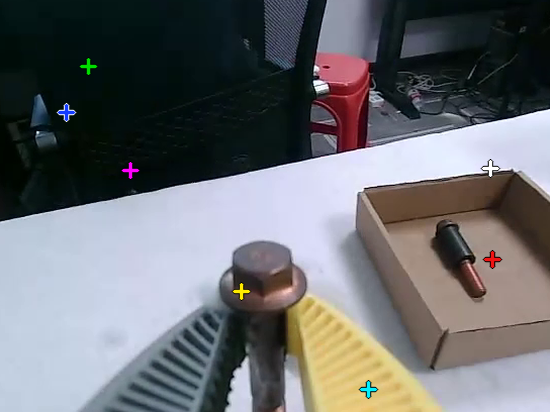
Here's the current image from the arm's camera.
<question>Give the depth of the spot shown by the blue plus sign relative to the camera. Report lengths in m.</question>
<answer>0.72 m</answer>
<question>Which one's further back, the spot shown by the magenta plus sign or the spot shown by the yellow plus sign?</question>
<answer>the spot shown by the magenta plus sign</answer>
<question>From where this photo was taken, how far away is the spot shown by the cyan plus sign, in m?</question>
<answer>0.09 m</answer>
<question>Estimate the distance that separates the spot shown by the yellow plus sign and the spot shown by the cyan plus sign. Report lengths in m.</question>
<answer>0.04 m</answer>
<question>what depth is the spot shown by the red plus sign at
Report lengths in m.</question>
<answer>0.38 m</answer>
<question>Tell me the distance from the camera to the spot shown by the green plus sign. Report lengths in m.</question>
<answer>0.69 m</answer>
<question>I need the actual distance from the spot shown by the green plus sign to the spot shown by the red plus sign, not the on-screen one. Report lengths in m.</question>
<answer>0.60 m</answer>
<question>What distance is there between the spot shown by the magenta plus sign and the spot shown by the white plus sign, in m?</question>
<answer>0.58 m</answer>
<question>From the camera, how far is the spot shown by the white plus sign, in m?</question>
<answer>0.50 m</answer>
